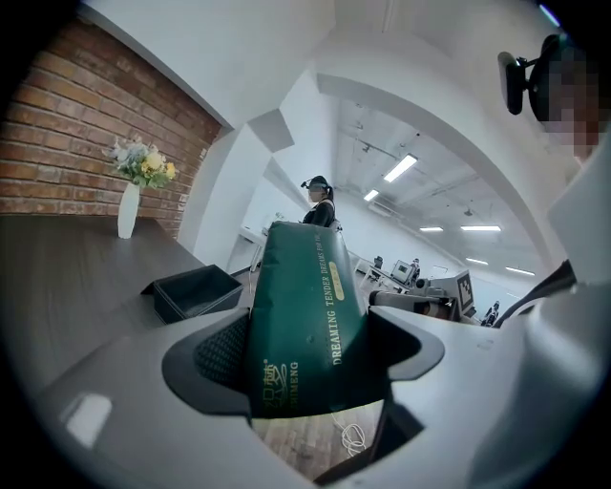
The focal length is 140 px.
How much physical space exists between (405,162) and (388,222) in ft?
11.238

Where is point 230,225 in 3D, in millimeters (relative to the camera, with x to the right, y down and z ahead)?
(-588, -130, 1026)

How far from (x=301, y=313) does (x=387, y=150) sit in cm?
343.4

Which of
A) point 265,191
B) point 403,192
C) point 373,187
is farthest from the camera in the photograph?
point 373,187

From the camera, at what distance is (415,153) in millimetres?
2074

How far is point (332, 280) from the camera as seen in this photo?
0.359 ft

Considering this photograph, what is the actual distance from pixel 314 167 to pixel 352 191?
3433 mm

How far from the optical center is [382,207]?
505.4 cm

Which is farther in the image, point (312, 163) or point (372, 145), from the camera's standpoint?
point (372, 145)

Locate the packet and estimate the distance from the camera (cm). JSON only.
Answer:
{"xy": [305, 307], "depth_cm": 9.9}

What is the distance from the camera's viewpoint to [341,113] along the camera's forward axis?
1.956m

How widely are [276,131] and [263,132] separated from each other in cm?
8.3

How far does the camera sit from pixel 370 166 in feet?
10.900

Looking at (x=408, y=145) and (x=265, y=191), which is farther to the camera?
(x=408, y=145)

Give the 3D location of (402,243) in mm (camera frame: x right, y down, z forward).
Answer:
(3747, 14, 5068)

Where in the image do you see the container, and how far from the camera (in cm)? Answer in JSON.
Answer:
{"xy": [195, 290], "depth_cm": 34.0}

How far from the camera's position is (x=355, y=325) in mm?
94

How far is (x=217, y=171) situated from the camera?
702 mm

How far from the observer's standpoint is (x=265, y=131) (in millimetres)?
786
